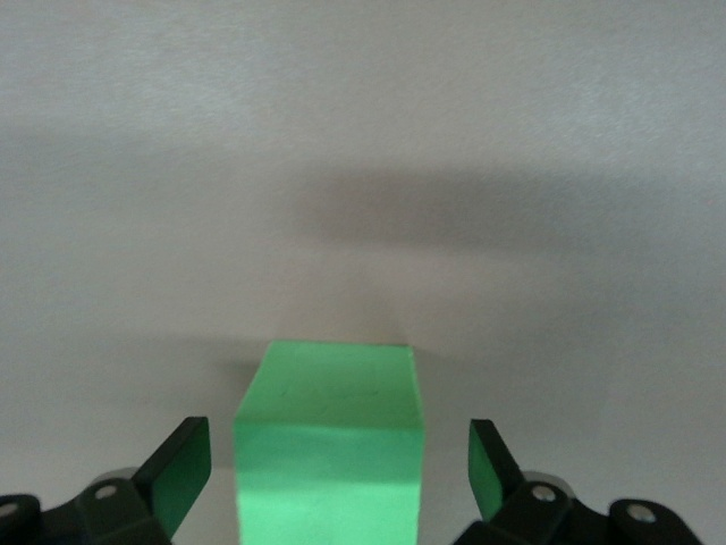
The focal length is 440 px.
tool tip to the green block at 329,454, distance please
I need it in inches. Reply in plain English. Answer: Straight-line range from the fingertips to the green block at 329,454: 0.9 inches.
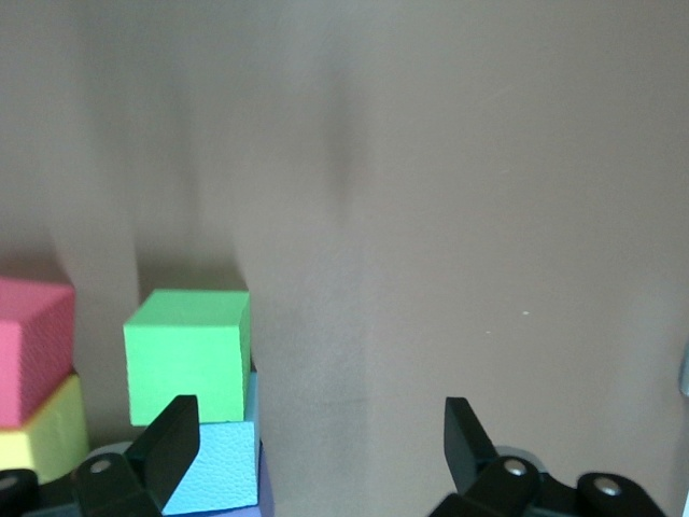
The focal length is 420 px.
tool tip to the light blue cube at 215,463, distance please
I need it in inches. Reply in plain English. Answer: Straight-line range from the fingertips to the light blue cube at 215,463: 4.4 inches.
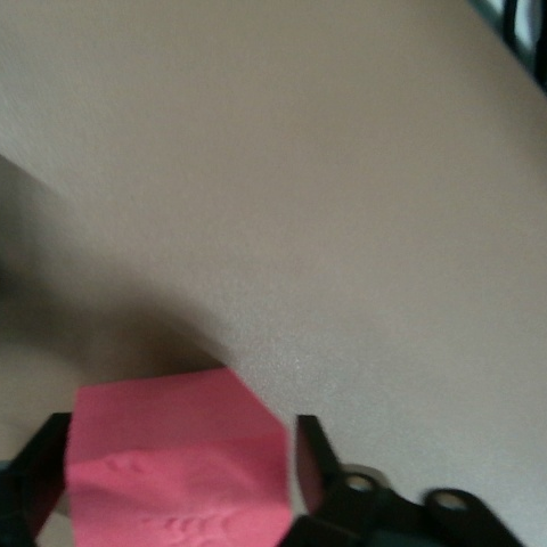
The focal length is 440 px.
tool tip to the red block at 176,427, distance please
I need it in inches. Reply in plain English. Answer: Straight-line range from the fingertips to the red block at 176,427: 1.6 inches.
